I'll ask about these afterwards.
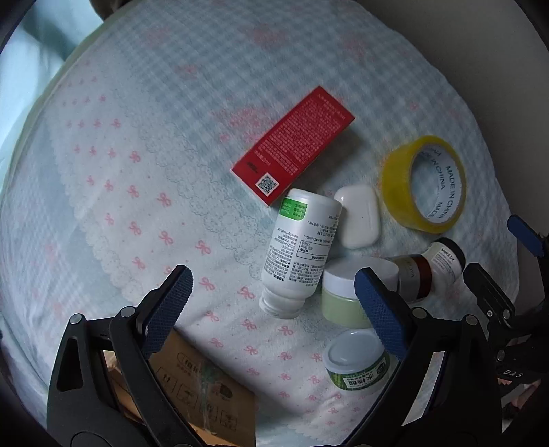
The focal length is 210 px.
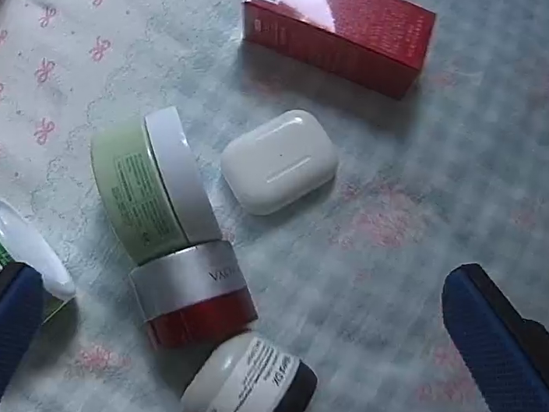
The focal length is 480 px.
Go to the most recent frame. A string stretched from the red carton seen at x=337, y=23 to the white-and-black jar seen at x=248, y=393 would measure 18.7 cm.
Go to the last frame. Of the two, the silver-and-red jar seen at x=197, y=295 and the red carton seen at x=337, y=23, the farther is the red carton.
